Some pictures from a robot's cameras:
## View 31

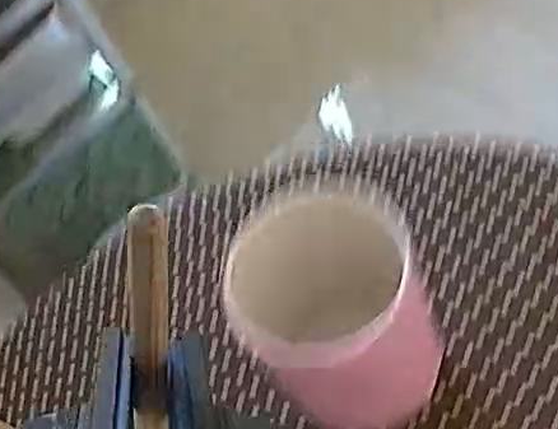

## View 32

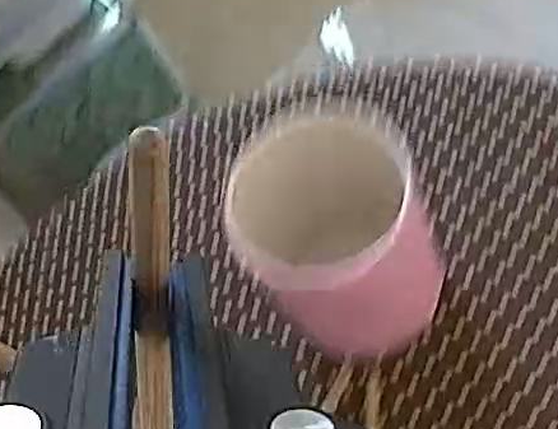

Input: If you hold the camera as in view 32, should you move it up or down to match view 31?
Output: Up.
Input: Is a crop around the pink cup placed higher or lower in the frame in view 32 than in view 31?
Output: Higher.
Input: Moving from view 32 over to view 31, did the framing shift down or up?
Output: Up.
